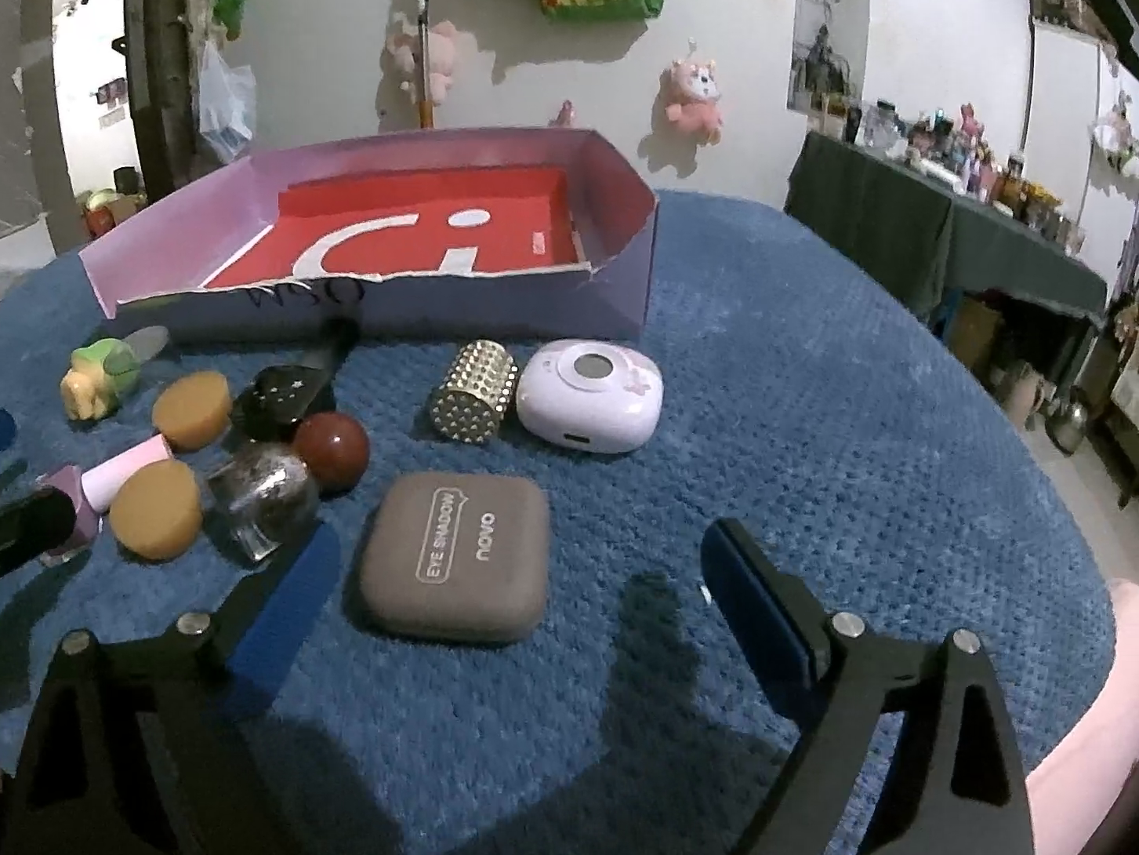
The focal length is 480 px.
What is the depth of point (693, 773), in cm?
8.0
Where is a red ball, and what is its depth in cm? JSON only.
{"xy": [331, 442], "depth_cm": 14.0}
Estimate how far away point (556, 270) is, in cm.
19.1
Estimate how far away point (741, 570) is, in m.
0.09
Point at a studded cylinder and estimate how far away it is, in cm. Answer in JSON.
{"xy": [470, 403], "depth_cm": 15.9}
